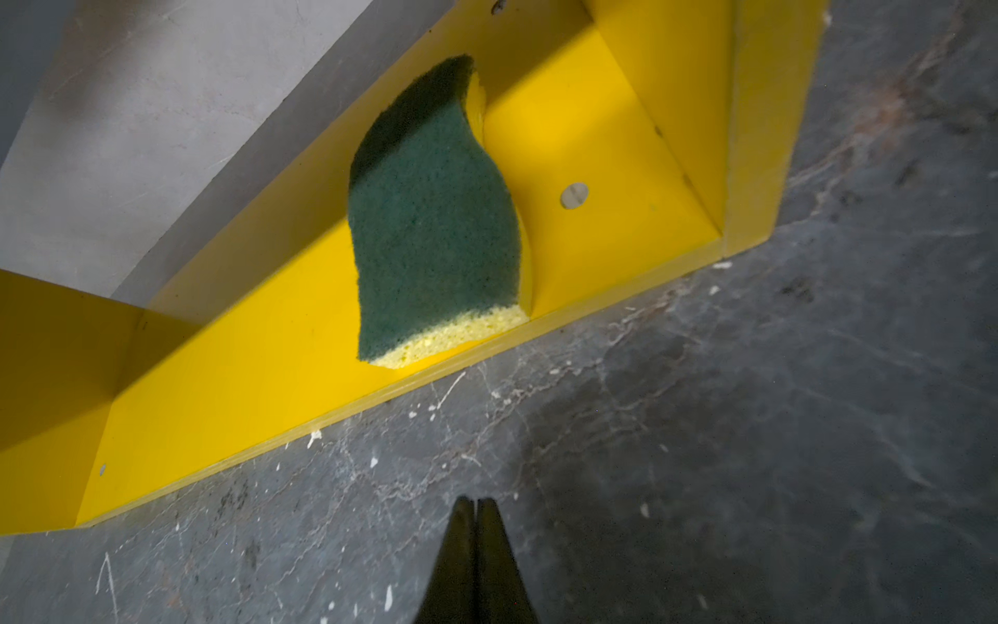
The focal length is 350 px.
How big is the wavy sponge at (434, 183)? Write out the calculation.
Real span ~ 11.2 cm
Edge pixels: (426, 73), (447, 349)
Span in pixels = sqrt((447 - 426)**2 + (349 - 73)**2) = 277 px
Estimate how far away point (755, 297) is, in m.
0.094
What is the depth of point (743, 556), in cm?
8.0
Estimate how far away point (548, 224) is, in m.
0.124
